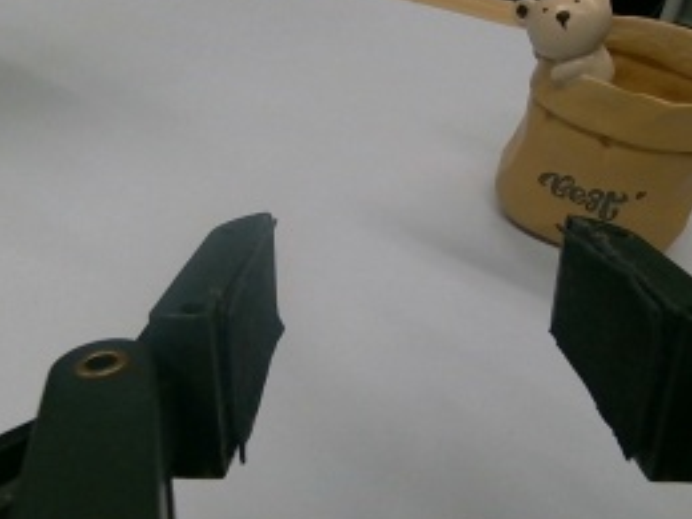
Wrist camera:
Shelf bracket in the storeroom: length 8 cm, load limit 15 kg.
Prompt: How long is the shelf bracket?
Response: 8 cm

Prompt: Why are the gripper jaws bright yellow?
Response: They aren't; they're dark, nearly black.

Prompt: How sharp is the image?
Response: Slightly soft and grainy

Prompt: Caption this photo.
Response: Two dark gripper jaws reach over a pale surface towards a tan pot with a small bear figure on its rim.

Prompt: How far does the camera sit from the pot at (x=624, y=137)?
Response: Looks like 19.6 centimetres.

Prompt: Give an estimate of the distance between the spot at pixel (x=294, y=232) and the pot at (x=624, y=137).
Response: Close to 13.8 centimetres.

